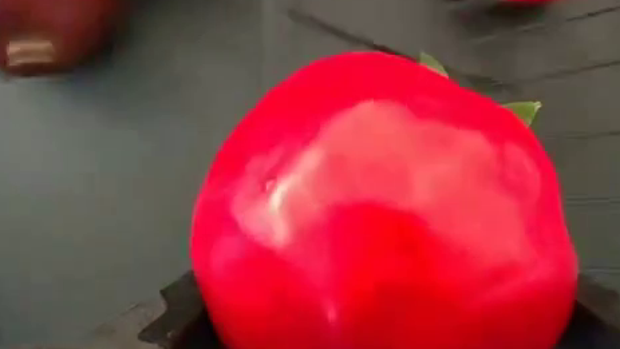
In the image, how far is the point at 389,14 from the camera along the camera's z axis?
0.21 m

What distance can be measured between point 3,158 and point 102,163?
4.5 centimetres

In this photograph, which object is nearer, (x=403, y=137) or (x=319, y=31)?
(x=403, y=137)

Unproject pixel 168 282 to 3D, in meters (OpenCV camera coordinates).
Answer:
(-0.064, 0.049, 0.198)

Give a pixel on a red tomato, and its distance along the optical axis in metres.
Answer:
(386, 231), 0.058 metres

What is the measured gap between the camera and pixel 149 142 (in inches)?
8.08

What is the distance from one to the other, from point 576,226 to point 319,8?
162 millimetres

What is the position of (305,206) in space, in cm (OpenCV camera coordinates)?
(0.0, 0.5, 6.1)

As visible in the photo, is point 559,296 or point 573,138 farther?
point 573,138

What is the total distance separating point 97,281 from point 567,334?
0.19 metres

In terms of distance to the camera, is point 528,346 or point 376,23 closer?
point 528,346

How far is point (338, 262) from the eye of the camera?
0.192 ft

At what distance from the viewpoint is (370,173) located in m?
0.06

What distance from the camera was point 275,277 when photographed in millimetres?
62

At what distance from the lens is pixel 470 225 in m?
0.06

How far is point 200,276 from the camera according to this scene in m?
0.07

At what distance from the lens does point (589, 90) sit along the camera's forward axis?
0.20 metres

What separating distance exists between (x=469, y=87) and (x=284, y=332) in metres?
0.18
